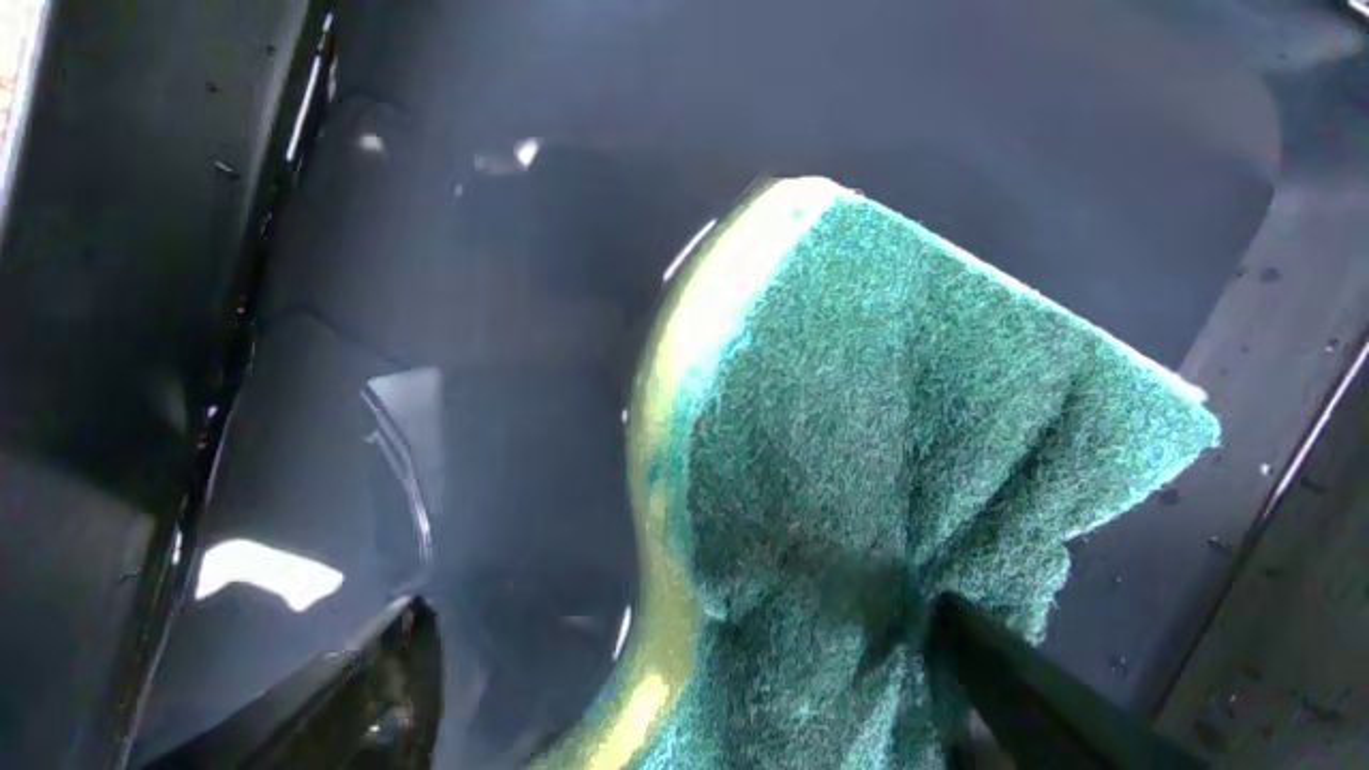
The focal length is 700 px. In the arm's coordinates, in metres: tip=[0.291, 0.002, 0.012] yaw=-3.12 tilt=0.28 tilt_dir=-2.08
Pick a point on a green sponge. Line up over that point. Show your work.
Green sponge: at (914, 426)
Spot straight below the gripper: (677, 632)
Offset right in the picture ≈ 0.027 m
Offset up in the picture ≈ 0.031 m
Picture right, in the arm's axes = (cos(yaw), sin(yaw)) = (cos(-3.12), sin(-3.12)) = (-1.000, -0.022)
Picture up, in the arm's axes = (-sin(yaw), cos(yaw)) = (0.022, -1.000)
Move = offset right · picture right + offset up · picture up = 0.027 · (-1.000, -0.022) + 0.031 · (0.022, -1.000) = (-0.026, -0.032) m
Goal = tip + move = (0.291, 0.002) + (-0.026, -0.032) = (0.265, -0.030) m
Length of the move = √((-0.026)² + (-0.032)²) = 0.041 m
Already lined up (within 0.02 m)? 0.041 ≥ 0.02, so no
